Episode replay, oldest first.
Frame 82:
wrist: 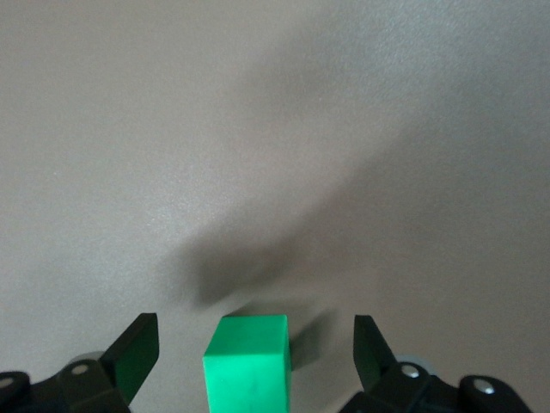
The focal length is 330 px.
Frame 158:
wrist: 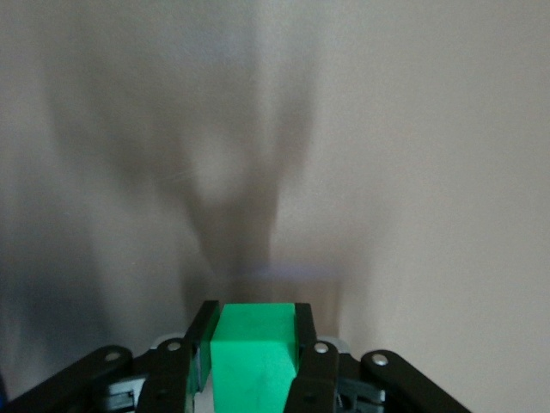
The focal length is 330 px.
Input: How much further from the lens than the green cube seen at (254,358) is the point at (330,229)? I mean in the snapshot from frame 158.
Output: Subtracting the depth of the green cube seen at (254,358) from that of the point at (330,229) gives 6.6 centimeters.
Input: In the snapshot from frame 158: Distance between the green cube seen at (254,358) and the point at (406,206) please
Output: Measured point to point, the green cube seen at (254,358) and the point at (406,206) are 12.9 centimeters apart.
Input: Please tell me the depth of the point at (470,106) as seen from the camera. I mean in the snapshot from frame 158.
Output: The picture puts the point at (470,106) at a depth of 18.9 centimeters.
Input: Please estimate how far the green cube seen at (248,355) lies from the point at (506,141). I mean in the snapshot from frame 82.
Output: Taking depth into account, the green cube seen at (248,355) and the point at (506,141) are 15.7 centimeters apart.
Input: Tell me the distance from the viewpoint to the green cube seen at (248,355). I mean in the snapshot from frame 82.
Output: The distance from the camera to the green cube seen at (248,355) comes out to 14.9 centimeters.
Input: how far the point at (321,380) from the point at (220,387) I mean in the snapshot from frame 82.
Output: A string stretched from the point at (321,380) to the point at (220,387) would measure 6.2 centimeters.
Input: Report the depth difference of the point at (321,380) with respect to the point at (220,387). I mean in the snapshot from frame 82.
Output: The difference in camera distance, the point at (321,380) minus the point at (220,387), is 3.3 centimeters.
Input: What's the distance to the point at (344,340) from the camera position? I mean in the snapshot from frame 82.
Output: From where the picture was taken, the point at (344,340) is about 18.0 centimeters away.
